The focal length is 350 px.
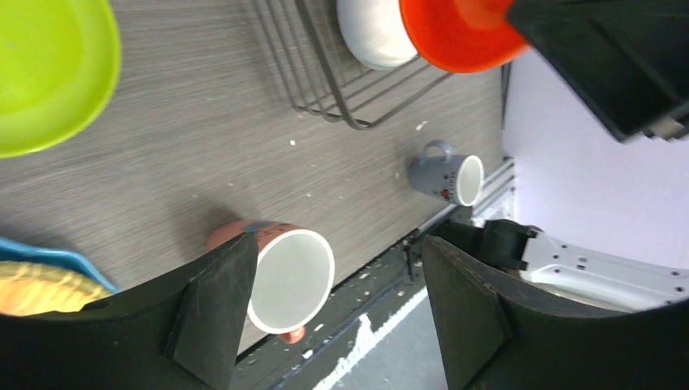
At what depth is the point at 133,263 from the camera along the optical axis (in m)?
0.282

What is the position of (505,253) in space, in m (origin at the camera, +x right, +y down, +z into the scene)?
(0.228, 0.082, 0.493)

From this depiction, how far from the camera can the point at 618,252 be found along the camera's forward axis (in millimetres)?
712

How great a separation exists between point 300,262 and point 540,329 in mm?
245

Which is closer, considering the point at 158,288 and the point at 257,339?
the point at 158,288

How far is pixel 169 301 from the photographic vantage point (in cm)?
7.6

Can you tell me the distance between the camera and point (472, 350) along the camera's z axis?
92 mm

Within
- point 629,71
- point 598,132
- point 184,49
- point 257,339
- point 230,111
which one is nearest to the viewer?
point 629,71

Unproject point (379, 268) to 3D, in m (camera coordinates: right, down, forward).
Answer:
(0.051, 0.104, 0.505)

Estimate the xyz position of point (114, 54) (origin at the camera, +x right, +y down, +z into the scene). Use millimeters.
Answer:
(-157, -97, 238)

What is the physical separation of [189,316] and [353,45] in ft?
1.124

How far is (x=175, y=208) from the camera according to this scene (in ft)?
0.980

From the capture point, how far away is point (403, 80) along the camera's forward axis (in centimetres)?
48.4

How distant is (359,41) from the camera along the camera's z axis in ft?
1.173

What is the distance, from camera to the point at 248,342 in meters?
0.370

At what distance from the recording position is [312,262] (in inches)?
11.53

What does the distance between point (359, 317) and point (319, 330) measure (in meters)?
0.071

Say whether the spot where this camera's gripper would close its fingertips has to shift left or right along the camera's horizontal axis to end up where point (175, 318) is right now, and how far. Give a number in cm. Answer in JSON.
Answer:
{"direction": "left", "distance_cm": 3.4}

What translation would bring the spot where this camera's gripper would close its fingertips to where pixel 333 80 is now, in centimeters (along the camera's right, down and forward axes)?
(-0.5, -10.2, 10.5)

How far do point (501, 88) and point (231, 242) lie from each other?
2.364 ft

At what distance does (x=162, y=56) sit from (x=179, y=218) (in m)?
0.132

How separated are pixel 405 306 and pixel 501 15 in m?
0.459

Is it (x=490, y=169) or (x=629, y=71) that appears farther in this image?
(x=490, y=169)

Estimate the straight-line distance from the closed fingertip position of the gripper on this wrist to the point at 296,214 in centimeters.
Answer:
24.5

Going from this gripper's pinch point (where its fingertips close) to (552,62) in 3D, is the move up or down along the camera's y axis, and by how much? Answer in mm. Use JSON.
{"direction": "up", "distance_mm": 80}

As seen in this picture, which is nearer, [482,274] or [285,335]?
[482,274]

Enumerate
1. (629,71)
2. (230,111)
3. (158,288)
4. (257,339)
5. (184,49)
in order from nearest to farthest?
(158,288), (629,71), (184,49), (230,111), (257,339)
